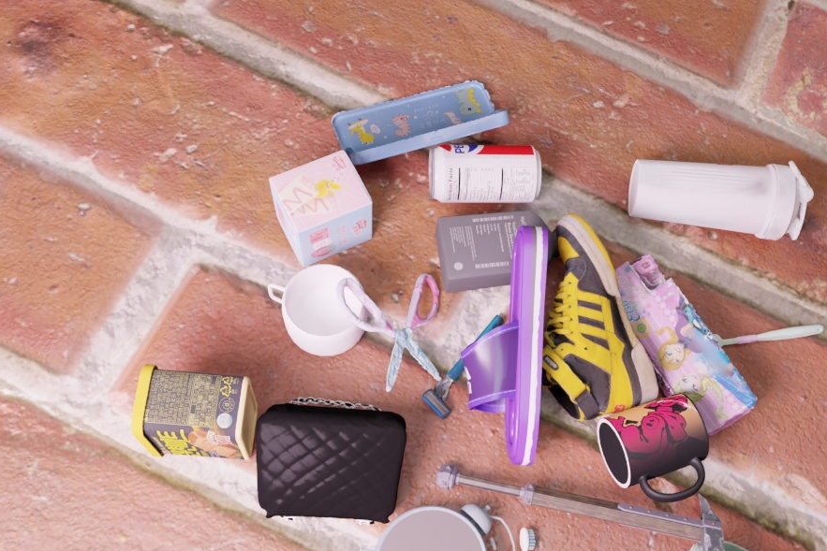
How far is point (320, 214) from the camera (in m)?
0.963
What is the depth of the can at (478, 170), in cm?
106.0
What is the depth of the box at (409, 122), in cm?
108.6
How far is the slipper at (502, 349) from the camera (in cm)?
95.7
